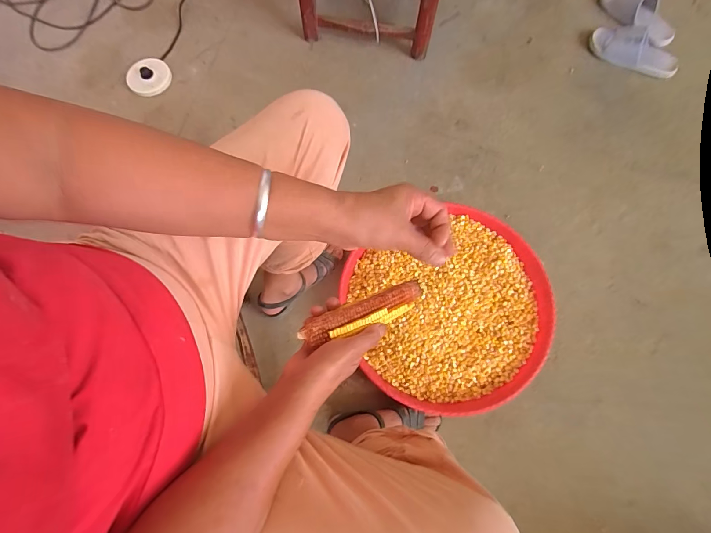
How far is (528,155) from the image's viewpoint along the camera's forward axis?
3.030 ft

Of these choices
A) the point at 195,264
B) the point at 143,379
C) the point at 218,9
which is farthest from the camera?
the point at 218,9

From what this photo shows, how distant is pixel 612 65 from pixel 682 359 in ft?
2.775

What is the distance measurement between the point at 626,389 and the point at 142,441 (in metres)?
0.909

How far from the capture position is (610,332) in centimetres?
77.3

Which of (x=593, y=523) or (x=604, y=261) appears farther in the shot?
(x=604, y=261)

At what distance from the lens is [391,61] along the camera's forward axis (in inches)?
39.69

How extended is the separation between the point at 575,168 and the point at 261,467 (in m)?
1.003

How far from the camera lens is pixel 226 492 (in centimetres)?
28.2

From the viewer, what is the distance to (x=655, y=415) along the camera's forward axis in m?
0.722

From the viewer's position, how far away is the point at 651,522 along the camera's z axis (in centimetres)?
65.9

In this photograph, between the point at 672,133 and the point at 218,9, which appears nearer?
the point at 672,133

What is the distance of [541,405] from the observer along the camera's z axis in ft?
2.416

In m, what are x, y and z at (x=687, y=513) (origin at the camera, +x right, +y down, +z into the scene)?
(0.663, 0.493, 0.671)

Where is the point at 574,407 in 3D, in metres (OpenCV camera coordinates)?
(0.478, 0.307, 0.730)

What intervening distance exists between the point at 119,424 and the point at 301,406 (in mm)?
148

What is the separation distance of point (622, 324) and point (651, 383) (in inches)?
5.26

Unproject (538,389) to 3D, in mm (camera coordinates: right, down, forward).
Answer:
(410, 274, 749)

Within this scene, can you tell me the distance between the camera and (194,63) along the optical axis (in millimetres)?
1000

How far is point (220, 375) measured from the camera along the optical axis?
369 mm

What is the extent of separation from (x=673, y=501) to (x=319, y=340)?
83.9 cm

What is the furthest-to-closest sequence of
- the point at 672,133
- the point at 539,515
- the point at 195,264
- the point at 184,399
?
the point at 672,133
the point at 539,515
the point at 195,264
the point at 184,399

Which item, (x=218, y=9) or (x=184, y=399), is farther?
(x=218, y=9)
